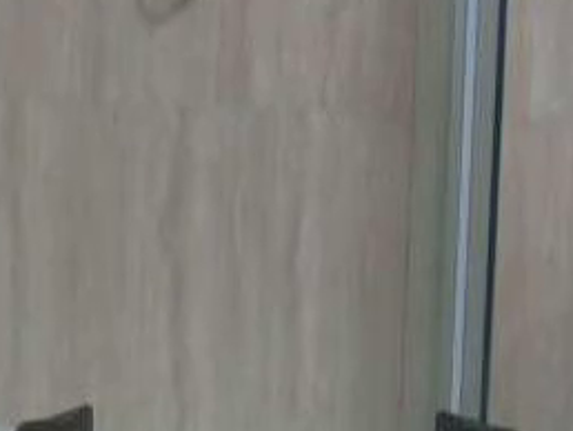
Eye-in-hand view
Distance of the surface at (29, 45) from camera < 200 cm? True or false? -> true
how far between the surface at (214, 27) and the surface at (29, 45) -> 32.4 cm
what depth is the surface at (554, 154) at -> 115.7 cm
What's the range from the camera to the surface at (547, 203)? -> 116.0 cm
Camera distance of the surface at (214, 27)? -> 119.0 cm
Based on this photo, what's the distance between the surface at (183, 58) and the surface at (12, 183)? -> 34.2 cm
